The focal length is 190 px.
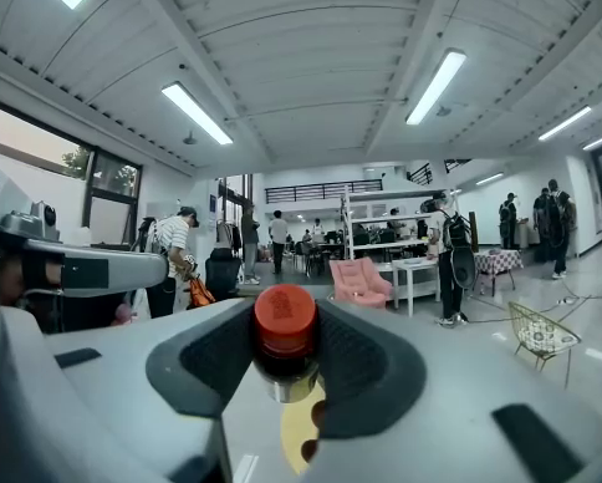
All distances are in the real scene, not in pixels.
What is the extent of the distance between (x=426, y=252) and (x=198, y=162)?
5819 millimetres

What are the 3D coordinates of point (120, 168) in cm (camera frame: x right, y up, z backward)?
(-306.7, 110.2, -218.1)

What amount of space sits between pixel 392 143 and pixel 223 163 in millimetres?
3563

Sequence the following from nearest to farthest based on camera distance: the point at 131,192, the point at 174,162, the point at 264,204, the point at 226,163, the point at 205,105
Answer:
the point at 205,105, the point at 131,192, the point at 174,162, the point at 226,163, the point at 264,204

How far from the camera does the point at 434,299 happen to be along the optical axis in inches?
107.13

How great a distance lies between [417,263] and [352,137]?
2.265 m

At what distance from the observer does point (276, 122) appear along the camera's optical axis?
92.74 inches

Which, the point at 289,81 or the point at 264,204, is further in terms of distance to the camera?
the point at 264,204

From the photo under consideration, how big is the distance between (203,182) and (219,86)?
3.316 metres

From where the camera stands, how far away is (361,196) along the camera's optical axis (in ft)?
9.598

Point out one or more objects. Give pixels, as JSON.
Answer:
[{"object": "small bottle", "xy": [286, 329]}]

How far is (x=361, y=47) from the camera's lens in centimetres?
113.2

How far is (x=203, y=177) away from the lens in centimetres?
376.5

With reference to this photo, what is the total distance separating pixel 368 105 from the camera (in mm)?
2013

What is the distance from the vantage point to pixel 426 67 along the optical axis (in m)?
1.272

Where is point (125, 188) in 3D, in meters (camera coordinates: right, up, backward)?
(-3.061, 0.794, -2.372)

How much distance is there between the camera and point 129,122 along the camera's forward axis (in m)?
1.722

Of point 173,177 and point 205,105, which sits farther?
point 173,177
